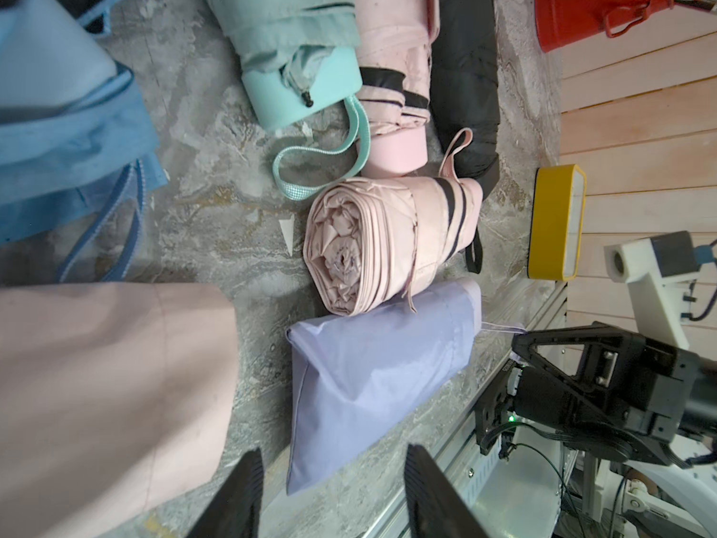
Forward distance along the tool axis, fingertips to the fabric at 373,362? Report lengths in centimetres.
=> 7
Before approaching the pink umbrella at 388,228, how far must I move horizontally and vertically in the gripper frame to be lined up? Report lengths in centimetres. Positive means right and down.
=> (3, -4)
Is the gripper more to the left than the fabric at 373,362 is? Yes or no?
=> yes
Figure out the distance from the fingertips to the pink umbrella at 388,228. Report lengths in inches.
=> 4
